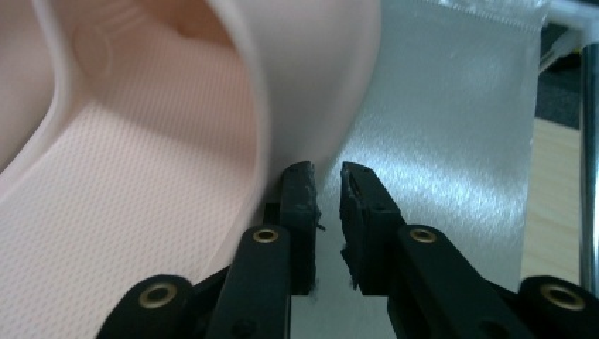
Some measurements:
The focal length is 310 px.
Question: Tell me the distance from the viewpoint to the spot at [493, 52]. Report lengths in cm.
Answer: 16.3 cm

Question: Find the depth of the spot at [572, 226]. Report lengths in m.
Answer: 0.314 m

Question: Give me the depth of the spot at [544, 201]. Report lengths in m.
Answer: 0.322 m

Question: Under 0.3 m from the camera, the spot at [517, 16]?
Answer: yes

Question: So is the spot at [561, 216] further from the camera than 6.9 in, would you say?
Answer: yes

